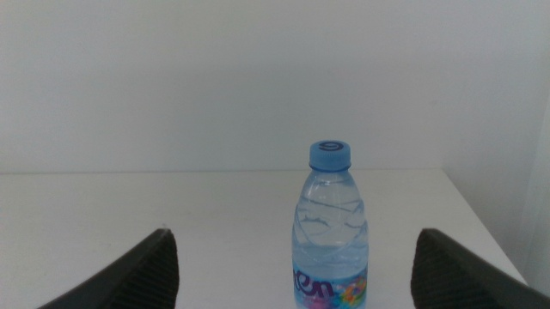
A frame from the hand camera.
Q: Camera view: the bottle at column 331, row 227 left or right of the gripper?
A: right
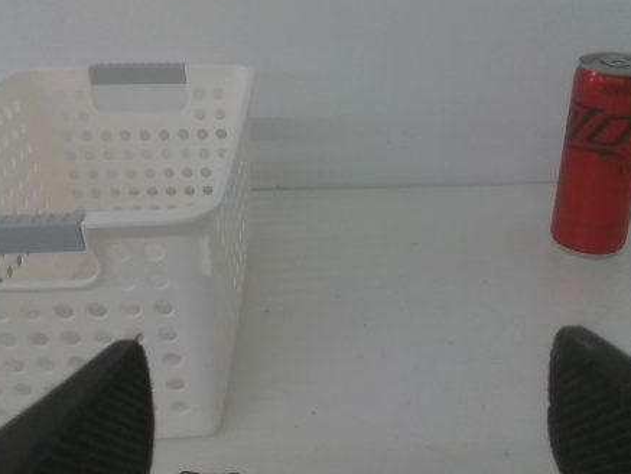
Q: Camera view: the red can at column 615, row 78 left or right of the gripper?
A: right
